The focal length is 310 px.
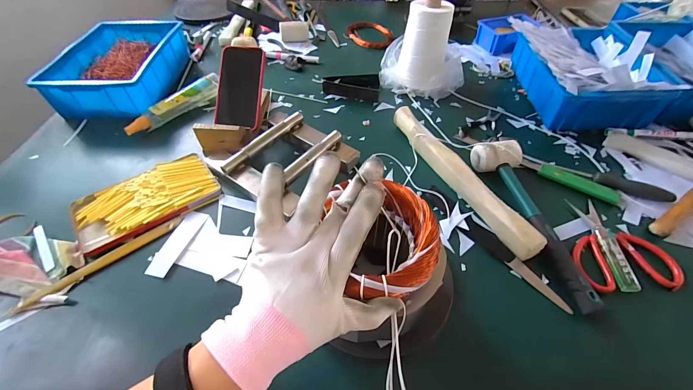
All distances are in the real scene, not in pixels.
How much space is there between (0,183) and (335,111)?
59.3cm

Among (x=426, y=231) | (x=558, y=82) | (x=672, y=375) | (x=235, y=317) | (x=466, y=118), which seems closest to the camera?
(x=235, y=317)

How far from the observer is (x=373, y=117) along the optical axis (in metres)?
0.636

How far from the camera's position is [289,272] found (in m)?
0.228

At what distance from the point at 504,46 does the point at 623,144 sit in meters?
0.371

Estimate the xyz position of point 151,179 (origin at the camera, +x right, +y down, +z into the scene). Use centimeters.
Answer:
(-31.8, -2.6, 51.2)

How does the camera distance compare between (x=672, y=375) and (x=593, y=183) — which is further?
(x=593, y=183)

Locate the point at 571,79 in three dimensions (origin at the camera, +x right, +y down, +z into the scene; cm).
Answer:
(38.7, -19.8, 54.1)

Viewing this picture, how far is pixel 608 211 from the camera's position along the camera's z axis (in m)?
0.482

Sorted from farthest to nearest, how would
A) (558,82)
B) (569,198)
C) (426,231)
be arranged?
(558,82)
(569,198)
(426,231)

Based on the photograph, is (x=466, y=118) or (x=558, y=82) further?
(x=466, y=118)

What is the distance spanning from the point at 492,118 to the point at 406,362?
48.8 centimetres

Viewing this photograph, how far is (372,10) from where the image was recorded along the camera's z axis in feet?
4.000

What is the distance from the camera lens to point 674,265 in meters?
0.407

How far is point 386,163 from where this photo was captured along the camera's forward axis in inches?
21.76

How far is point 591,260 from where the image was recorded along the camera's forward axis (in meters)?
0.426

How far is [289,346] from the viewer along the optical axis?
8.80 inches

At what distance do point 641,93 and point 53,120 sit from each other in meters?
1.068

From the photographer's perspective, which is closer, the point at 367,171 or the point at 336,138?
the point at 367,171

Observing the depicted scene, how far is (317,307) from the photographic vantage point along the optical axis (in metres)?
0.229

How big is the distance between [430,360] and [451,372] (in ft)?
0.086

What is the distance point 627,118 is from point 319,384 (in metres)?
0.678

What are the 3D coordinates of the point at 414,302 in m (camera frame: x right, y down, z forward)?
(0.062, 0.098, 0.286)
